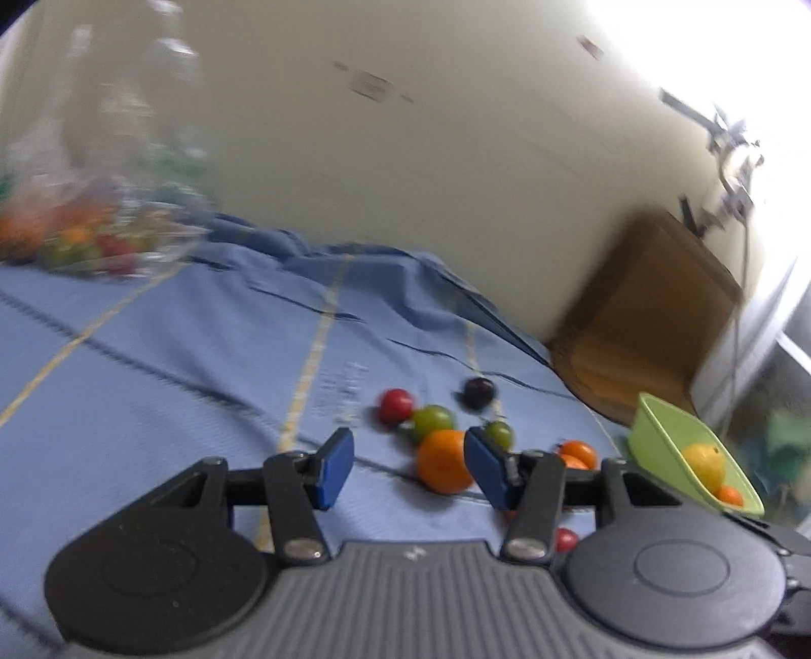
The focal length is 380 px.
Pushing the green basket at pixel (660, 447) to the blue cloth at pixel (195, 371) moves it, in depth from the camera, closer
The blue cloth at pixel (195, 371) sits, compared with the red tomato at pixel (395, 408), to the left in the photo.
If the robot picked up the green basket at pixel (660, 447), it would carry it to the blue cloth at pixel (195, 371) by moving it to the left in the frame.
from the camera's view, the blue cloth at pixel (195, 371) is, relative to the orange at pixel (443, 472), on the left.
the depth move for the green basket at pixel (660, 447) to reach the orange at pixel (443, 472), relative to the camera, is closer
